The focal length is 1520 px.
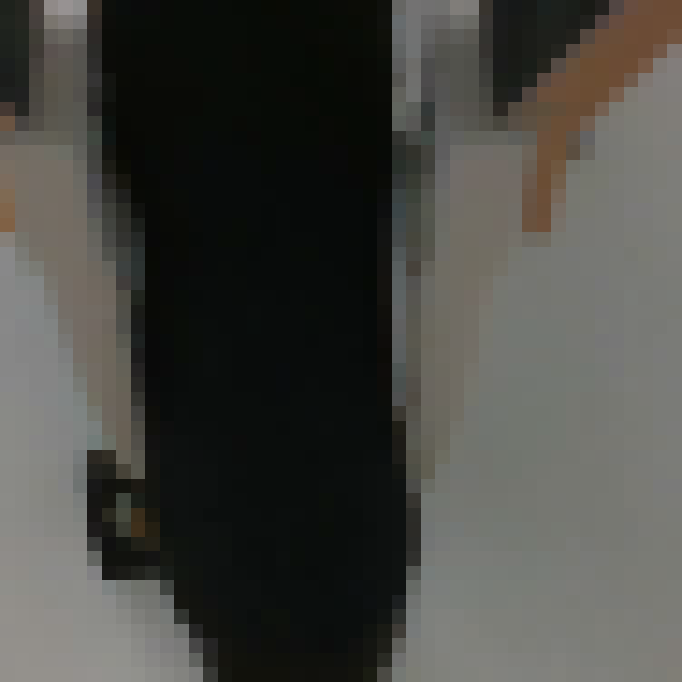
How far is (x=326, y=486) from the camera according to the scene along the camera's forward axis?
0.584ft

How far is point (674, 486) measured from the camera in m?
0.284

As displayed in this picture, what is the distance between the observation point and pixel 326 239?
0.565 feet

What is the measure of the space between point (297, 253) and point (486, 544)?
0.406 ft

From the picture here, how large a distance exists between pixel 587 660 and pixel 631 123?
0.105 meters

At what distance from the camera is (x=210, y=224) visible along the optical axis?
171mm

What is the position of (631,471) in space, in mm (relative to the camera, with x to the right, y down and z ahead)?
(53, 24, 280)

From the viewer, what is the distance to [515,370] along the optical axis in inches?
10.58

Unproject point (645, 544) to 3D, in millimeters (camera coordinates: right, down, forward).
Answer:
(57, 38, 286)

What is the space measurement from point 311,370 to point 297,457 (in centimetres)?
1.0

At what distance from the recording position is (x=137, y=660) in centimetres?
28.0

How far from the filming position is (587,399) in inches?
10.73

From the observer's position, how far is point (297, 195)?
0.560 feet

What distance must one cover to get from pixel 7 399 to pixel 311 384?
9.9 cm

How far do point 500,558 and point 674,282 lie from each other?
60 millimetres

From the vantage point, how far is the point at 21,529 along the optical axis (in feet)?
0.877

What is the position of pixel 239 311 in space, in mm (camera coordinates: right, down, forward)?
(-12, -3, 173)
